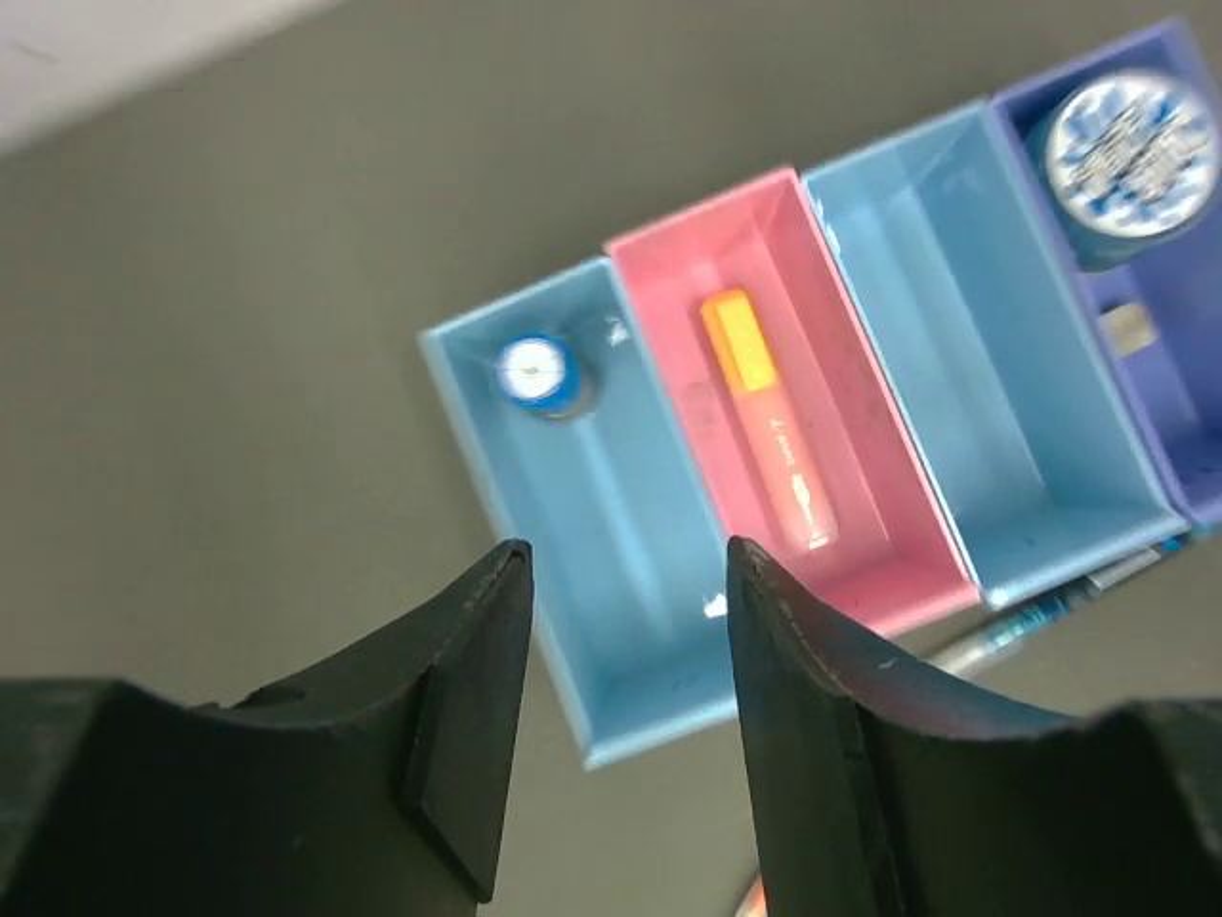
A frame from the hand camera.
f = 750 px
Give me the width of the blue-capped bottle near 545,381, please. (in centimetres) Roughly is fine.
Approximately 3 centimetres
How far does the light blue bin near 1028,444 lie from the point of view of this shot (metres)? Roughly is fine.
Approximately 0.33 metres
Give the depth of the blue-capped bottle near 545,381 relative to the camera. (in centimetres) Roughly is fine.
Approximately 28 centimetres
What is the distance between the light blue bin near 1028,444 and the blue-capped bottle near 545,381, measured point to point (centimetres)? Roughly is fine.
Approximately 22 centimetres
